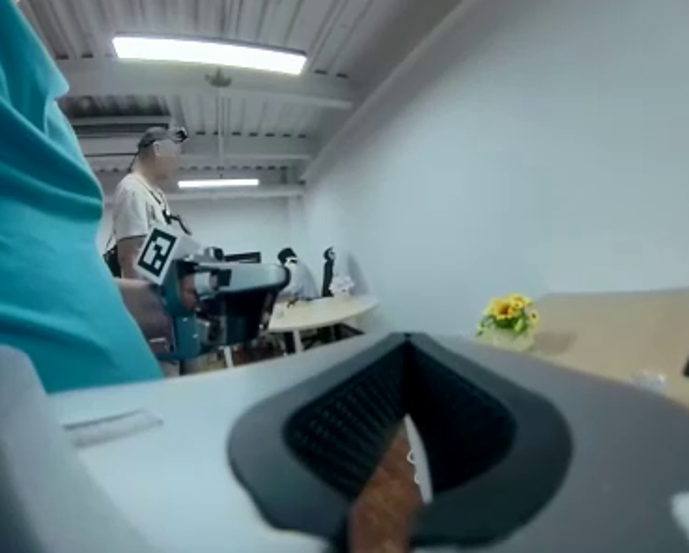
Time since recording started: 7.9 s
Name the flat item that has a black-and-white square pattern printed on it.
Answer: It is a fiducial marker tag, similar to a QR code.
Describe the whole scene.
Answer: A wide-angle view shows a white-walled room with a ribbed ceiling and long bright lights, with dark gripper jaws in the foreground. Someone in teal clothing is close by on the left, and a person in a cap and light shirt stands behind them. There are tables in the room, and a small bunch of yellow flowers sits on the right.
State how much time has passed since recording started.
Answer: 7.9 seconds have passed since recording started.
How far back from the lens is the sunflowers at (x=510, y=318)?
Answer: 29.1in.
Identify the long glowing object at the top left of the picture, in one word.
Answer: Light
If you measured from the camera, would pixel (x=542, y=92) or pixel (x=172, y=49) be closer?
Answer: Pixel (x=542, y=92).
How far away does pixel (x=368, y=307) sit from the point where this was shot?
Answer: 76.3in.
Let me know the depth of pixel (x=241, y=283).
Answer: 12.7in.
